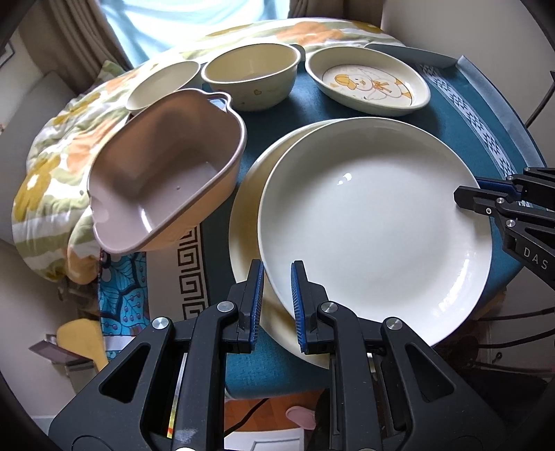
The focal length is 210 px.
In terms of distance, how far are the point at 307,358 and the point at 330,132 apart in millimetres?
160

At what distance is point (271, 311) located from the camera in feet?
0.388

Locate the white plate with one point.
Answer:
(375, 222)

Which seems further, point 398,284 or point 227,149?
point 227,149

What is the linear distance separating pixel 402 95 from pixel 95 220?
381 mm

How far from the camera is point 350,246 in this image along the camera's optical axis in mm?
145

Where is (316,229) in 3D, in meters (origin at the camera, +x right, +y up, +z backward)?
(0.028, -0.012, -0.151)

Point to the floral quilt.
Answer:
(52,153)

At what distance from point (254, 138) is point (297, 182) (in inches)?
3.69

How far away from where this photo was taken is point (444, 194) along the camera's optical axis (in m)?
0.139

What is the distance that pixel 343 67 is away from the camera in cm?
26.3

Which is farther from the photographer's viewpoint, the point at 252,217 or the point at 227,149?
the point at 227,149

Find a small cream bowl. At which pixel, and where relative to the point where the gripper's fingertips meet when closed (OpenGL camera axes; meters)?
(163, 85), offset (-0.171, 0.225, -0.112)

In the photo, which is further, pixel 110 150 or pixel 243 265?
pixel 110 150

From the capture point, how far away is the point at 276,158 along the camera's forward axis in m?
0.162

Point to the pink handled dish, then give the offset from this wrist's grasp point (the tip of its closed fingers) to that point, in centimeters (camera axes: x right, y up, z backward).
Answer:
(167, 180), offset (-11.9, 6.9, -7.6)

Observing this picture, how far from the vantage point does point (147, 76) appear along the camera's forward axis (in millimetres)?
653

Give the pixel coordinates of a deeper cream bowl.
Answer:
[252,75]

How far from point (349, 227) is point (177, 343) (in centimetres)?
13.2

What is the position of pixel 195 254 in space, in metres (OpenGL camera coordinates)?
(-0.071, -0.036, -0.172)

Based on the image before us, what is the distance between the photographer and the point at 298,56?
0.631 ft

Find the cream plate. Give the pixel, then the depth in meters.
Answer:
(245, 222), 0.144 meters

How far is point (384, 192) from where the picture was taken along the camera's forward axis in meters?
0.156
